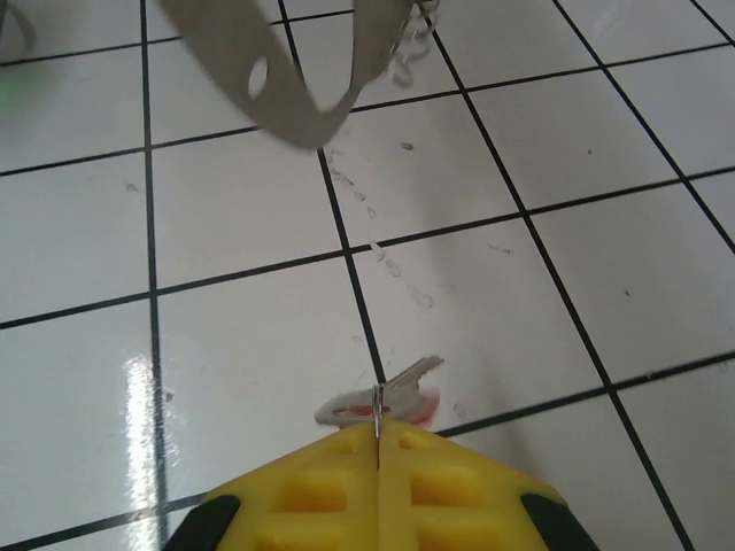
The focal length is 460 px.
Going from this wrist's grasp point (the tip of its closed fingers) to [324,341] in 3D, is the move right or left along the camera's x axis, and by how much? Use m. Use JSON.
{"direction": "left", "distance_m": 0.022}

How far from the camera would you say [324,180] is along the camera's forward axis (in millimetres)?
259

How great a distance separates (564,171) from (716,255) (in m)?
0.090

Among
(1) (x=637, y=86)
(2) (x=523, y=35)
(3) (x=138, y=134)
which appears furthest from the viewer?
(2) (x=523, y=35)

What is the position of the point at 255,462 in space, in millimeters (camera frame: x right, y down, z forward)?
(-47, 77, 192)

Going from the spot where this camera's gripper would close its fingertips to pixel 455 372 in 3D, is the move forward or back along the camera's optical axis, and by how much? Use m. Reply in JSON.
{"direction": "forward", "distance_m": 0.116}

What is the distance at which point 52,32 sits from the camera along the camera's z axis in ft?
1.047

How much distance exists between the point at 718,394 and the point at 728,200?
0.118m

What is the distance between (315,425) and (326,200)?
12.1 cm

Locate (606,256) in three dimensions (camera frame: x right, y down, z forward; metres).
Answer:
(0.126, -0.012, 0.237)

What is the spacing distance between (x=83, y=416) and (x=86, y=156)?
156mm

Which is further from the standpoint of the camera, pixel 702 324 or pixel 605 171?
pixel 605 171

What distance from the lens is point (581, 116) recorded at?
0.930ft

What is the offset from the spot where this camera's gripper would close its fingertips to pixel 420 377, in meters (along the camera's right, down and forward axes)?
(0.022, 0.010, 0.113)

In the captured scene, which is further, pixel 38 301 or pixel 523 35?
pixel 523 35

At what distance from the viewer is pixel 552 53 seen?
31.1 centimetres

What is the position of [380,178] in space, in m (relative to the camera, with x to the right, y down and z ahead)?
(0.008, -0.058, 0.260)

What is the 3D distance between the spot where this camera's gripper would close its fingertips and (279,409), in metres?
0.118

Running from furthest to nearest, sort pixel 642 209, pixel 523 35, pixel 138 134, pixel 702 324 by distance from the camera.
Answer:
pixel 523 35
pixel 138 134
pixel 642 209
pixel 702 324

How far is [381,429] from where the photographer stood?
0.278 ft

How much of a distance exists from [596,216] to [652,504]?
0.469ft

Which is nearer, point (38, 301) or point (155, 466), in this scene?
point (155, 466)

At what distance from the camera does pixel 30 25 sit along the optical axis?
0.322 metres

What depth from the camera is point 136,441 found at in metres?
0.195

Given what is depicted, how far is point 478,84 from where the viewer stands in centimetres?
29.6

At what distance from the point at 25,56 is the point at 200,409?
0.284 meters

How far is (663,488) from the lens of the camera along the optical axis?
0.187m
